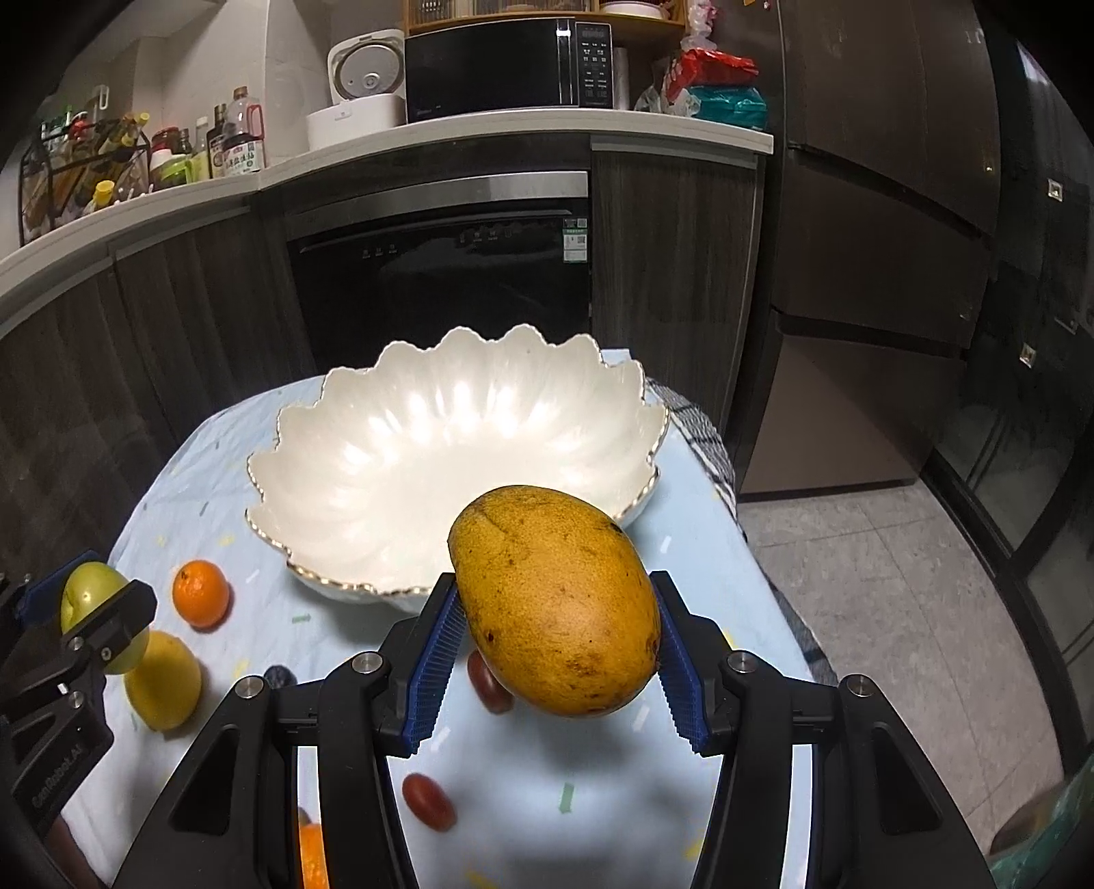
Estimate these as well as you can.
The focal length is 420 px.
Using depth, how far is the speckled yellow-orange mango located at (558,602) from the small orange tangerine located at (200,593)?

25.8 cm

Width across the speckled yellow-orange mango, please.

4.5 cm

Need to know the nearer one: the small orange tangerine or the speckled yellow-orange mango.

the speckled yellow-orange mango

